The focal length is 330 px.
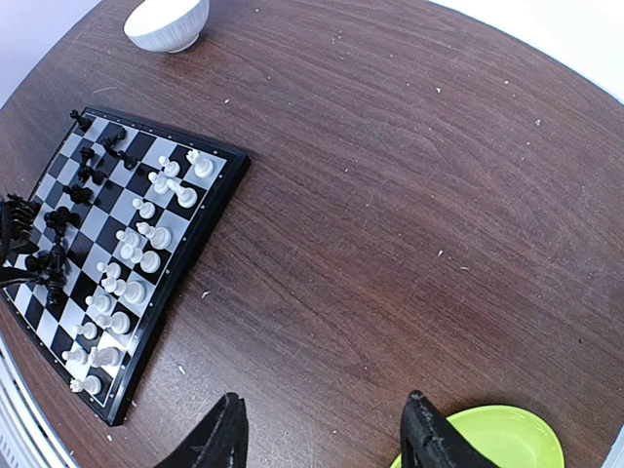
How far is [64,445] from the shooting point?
229 mm

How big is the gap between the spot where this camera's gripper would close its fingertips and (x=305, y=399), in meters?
0.155

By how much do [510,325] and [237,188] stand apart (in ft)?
0.858

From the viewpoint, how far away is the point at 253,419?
8.94 inches

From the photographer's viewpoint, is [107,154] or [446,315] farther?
[107,154]

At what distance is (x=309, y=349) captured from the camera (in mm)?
241

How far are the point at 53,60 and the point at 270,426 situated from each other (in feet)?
2.472

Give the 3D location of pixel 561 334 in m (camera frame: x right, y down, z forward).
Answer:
(0.203, 0.086, 0.214)

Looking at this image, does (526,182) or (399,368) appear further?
(526,182)

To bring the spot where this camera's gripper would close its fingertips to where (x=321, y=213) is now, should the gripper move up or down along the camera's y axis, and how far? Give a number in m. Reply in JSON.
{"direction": "up", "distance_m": 0.070}

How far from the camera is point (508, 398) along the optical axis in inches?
8.11

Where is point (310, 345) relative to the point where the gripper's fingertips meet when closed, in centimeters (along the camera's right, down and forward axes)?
(-0.6, 3.2, 15.0)

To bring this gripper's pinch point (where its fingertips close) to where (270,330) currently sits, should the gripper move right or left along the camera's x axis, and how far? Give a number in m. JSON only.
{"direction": "left", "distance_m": 0.038}

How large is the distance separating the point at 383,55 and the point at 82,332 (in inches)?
16.66

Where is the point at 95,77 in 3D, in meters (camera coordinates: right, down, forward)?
(-0.350, -0.243, 0.403)

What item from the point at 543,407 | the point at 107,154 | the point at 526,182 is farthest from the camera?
the point at 107,154

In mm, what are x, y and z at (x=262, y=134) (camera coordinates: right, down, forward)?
(-53, -95, 311)

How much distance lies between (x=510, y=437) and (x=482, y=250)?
15.3 cm

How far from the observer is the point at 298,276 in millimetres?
261

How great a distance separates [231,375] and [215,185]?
16.1cm

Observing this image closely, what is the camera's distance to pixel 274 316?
0.253 m

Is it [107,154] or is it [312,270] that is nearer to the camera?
[312,270]

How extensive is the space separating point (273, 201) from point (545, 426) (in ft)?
0.960

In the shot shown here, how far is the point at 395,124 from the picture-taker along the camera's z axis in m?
0.296

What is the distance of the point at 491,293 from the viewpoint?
23.5 centimetres

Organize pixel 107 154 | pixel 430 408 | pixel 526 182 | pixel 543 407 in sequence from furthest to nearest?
1. pixel 107 154
2. pixel 526 182
3. pixel 543 407
4. pixel 430 408

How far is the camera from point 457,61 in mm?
316
